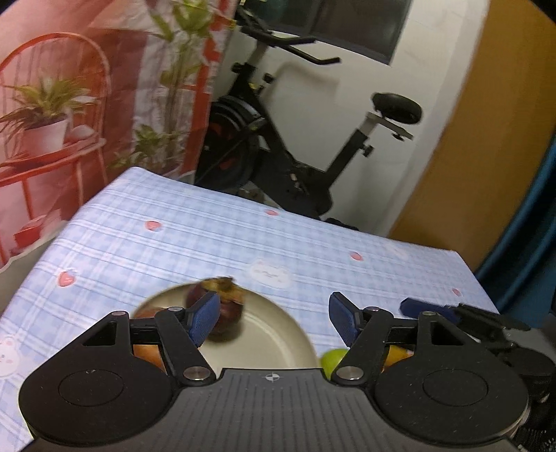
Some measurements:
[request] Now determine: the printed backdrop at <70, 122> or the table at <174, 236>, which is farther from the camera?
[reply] The printed backdrop
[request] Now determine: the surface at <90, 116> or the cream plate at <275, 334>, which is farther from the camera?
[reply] The surface at <90, 116>
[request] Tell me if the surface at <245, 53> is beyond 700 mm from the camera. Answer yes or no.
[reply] Yes
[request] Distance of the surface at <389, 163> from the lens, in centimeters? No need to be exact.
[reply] 118 cm
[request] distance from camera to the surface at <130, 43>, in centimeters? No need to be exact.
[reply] 51 cm
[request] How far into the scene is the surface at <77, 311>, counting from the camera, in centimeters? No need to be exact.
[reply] 21 cm
